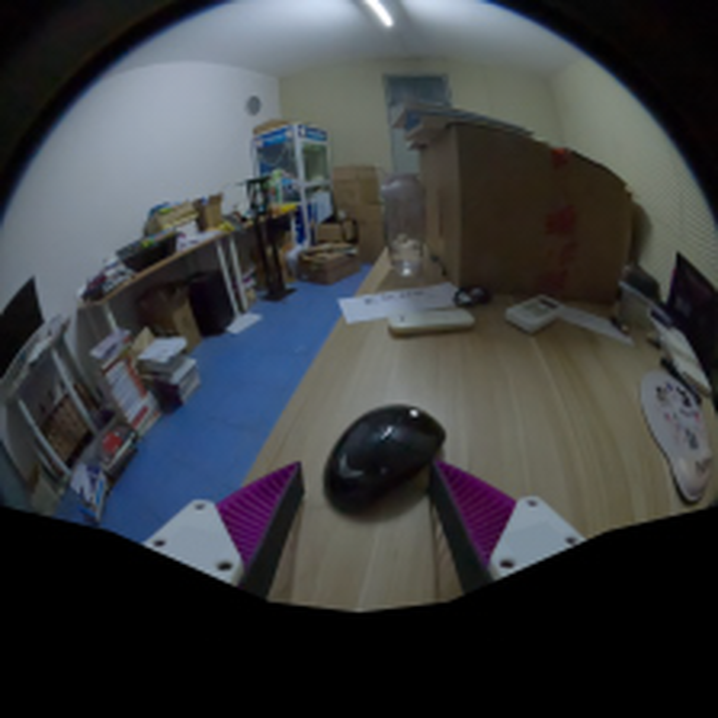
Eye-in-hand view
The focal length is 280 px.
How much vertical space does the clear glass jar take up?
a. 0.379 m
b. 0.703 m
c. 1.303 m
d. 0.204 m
d.
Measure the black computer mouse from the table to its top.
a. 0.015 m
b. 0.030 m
b.
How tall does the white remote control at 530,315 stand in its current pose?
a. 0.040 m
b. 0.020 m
b.
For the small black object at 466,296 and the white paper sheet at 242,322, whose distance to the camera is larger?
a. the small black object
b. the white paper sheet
b.
